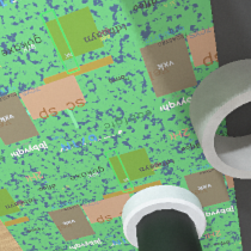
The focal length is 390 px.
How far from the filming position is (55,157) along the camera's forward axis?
0.401 meters

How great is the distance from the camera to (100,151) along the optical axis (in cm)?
40.1

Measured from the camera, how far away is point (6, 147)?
0.389 m

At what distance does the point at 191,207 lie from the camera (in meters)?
0.427

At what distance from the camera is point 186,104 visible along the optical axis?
0.376 meters

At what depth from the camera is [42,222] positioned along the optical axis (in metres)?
0.458
